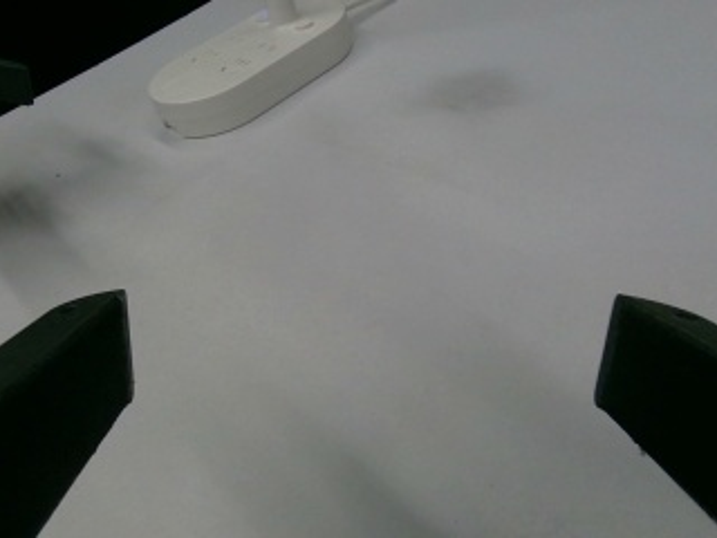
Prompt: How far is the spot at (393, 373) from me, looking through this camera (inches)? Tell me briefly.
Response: Relative to the camera, the spot at (393, 373) sits at a depth of 7.7 inches.

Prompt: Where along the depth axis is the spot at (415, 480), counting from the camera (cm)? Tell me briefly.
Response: The camera sees the spot at (415, 480) at a depth of 16.6 centimeters.

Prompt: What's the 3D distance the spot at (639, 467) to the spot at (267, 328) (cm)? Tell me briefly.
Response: A string stretched from the spot at (639, 467) to the spot at (267, 328) would measure 14.7 centimeters.

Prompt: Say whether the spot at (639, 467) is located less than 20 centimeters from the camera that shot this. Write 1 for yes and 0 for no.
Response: 1

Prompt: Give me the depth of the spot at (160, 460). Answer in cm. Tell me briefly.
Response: The spot at (160, 460) has a depth from the camera of 18.6 centimeters.

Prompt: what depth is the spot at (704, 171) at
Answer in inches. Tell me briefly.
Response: Seen from the camera, the spot at (704, 171) lies at a depth of 9.3 inches.

